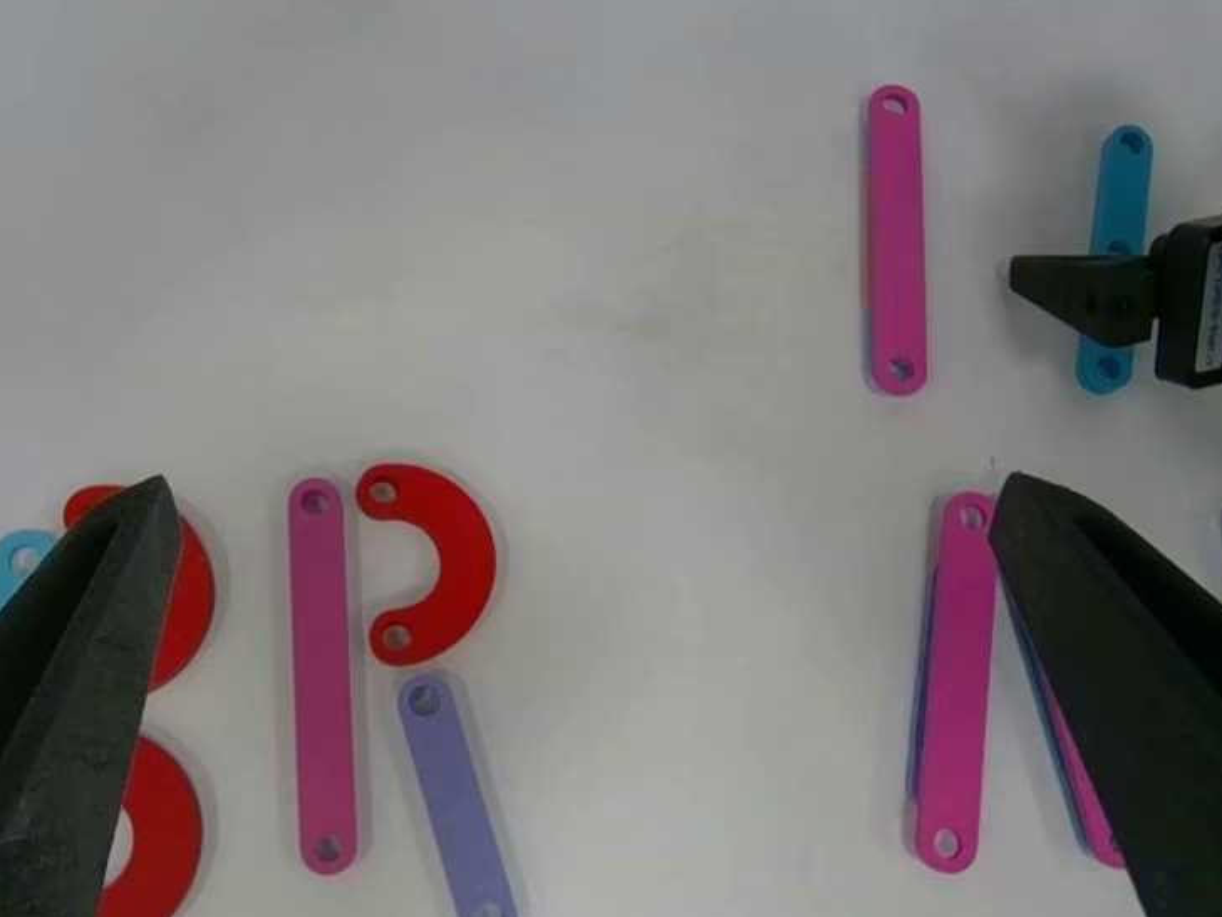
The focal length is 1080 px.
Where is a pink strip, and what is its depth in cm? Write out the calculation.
Pixel: (326, 736)
Endpoints: (316, 478), (330, 873)
Apparent size = √((330 - 316)² + (873 - 478)²) = 395 px
True size ≈ 13.0 cm
Distance from the camera = focal length × true size / apparent size = 1080 × 13.0 / 395 = 35.5 cm
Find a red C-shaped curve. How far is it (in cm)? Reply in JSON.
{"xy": [408, 493], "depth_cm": 37.3}
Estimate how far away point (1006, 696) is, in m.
0.372
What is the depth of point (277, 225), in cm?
40.1
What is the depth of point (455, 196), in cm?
41.0
